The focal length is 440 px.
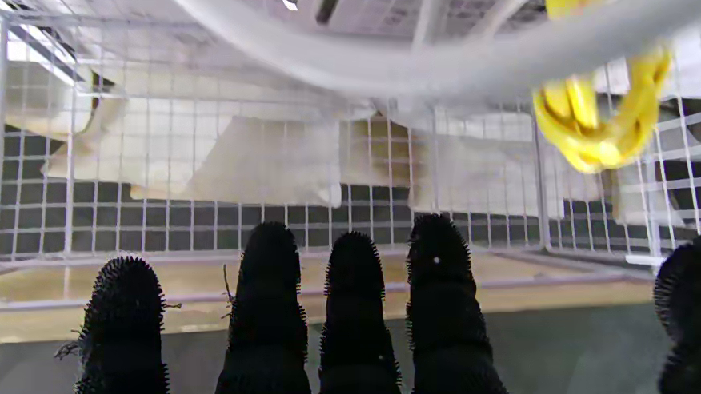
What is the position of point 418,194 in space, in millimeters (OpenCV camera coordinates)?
(119, -5, 773)

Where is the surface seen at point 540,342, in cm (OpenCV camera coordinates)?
(32.8, 25.1, 77.0)

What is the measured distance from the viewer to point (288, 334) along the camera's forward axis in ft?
0.32

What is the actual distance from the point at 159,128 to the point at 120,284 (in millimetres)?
654

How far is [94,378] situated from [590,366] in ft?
2.92

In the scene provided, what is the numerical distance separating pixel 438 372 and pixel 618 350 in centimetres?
89.9

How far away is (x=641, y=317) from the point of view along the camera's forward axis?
84.0 cm

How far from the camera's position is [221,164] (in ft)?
2.33

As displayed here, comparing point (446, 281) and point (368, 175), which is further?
point (368, 175)

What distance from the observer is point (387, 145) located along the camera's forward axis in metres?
0.78

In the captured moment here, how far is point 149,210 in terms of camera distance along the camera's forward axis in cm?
68.1

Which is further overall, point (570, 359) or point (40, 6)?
point (570, 359)

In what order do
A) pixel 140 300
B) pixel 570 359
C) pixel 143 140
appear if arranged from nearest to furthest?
pixel 140 300
pixel 143 140
pixel 570 359

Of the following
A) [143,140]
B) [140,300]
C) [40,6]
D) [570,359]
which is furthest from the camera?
[570,359]

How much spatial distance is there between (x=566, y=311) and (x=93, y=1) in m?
0.83

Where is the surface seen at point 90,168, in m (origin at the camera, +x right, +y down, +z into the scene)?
(-0.391, -0.044, 0.654)

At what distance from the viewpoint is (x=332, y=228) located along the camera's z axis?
2.380 ft

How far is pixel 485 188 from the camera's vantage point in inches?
31.77

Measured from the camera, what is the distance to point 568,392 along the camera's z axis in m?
0.77

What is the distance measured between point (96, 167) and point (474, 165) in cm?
63.3

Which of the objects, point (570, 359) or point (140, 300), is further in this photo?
point (570, 359)

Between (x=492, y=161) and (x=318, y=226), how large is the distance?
1.154 ft

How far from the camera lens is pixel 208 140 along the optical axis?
706 mm
